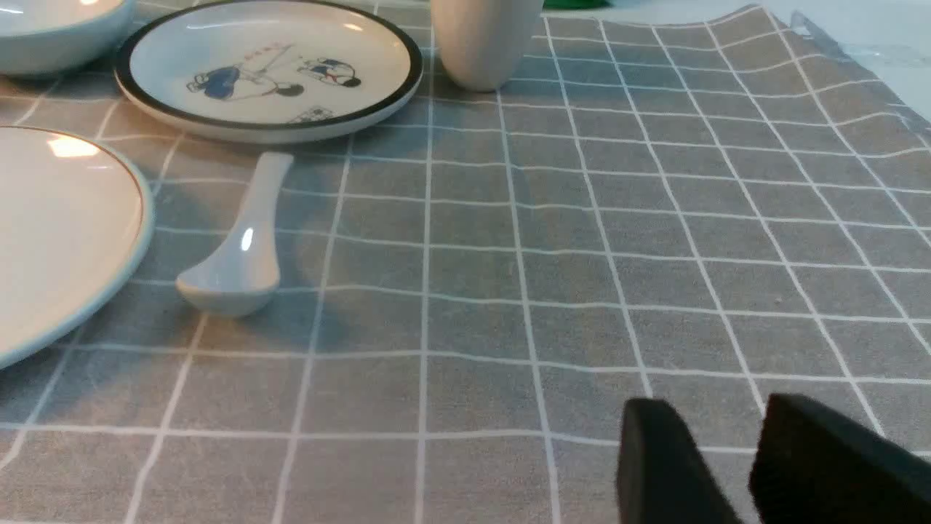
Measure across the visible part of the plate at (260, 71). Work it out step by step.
Real span ≈ 18.7 cm
Edges: (115, 72), (422, 72)
Apparent span = 422 - 115 = 307 px
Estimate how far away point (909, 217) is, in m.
0.41
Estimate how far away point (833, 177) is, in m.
0.44
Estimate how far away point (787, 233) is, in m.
0.39
